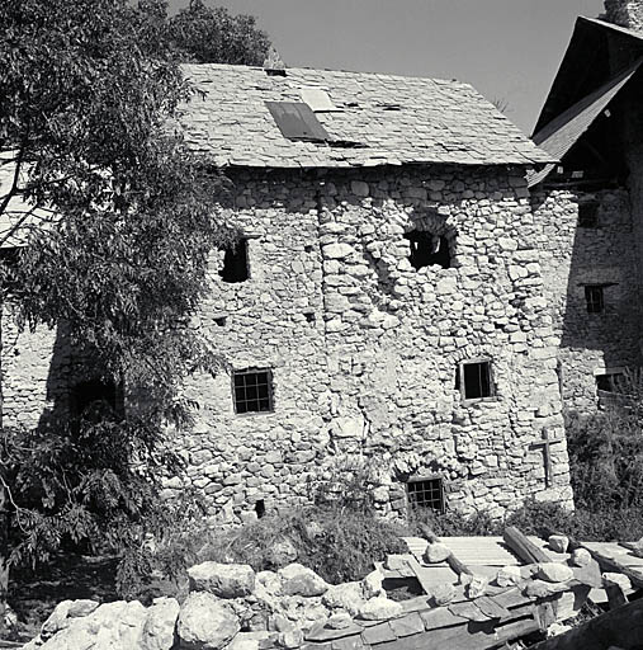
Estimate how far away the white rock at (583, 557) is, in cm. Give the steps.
Edges: (571, 557), (592, 557)
True size ≈ 26.3 cm
Size in the image = 592 - 571 = 21 px
Focal length ≈ 670 px
Depth = focal length × true size / size in the image = 670 × 26.3 / 21 = 839.1 cm
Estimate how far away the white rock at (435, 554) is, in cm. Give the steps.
Edges: (423, 554), (451, 554)
True size ≈ 38.1 cm
Size in the image = 451 - 423 = 28 px
Depth = focal length × true size / size in the image = 670 × 38.1 / 28 = 911.7 cm
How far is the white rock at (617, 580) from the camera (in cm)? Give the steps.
Edges: (603, 572), (631, 590)
True size ≈ 39.9 cm
Size in the image = √((631 - 603)² + (590 - 572)²) = 33 px
Depth = focal length × true size / size in the image = 670 × 39.9 / 33 = 810.1 cm
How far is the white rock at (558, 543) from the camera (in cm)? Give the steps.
Edges: (548, 543), (569, 543)
True size ≈ 30.1 cm
Size in the image = 569 - 548 = 21 px
Depth = focal length × true size / size in the image = 670 × 30.1 / 21 = 960.3 cm
